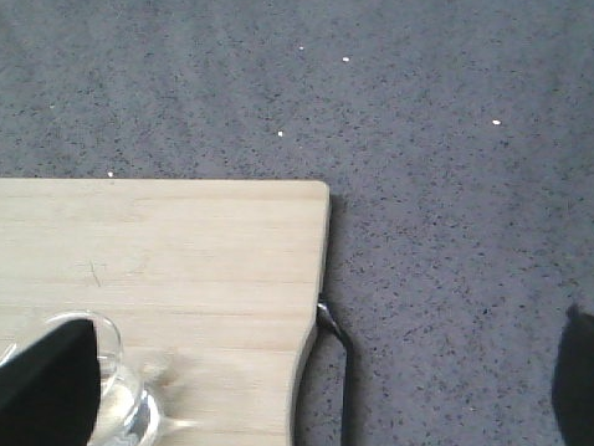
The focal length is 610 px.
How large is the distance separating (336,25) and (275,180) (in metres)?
0.212

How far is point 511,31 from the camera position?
49.0cm

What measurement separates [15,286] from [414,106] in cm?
28.4

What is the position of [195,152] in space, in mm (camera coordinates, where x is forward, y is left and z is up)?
(434, 71, 50)

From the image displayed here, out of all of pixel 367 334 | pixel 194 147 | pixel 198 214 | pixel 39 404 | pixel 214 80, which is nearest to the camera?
pixel 39 404

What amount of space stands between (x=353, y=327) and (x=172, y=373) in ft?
0.309

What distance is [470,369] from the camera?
0.991 ft

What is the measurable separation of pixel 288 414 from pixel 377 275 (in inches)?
3.93

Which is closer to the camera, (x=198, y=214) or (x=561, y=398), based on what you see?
(x=561, y=398)

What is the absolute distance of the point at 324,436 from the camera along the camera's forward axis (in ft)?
0.947

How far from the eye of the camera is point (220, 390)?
29.1 centimetres

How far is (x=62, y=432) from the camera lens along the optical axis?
0.340ft

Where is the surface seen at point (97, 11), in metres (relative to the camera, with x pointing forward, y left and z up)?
(0.582, 0.187, 0.199)

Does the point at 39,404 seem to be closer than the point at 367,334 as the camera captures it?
Yes

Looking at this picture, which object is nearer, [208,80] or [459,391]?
[459,391]

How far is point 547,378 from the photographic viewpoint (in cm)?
29.4

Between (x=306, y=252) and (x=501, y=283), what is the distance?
0.109m

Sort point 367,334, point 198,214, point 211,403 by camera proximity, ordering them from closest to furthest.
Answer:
point 211,403
point 367,334
point 198,214

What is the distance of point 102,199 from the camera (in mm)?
386

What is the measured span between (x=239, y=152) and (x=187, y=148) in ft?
0.127

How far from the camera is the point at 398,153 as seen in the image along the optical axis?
410 millimetres

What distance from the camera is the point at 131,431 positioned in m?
0.282

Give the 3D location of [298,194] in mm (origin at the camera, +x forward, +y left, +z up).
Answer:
(369, -1, 17)
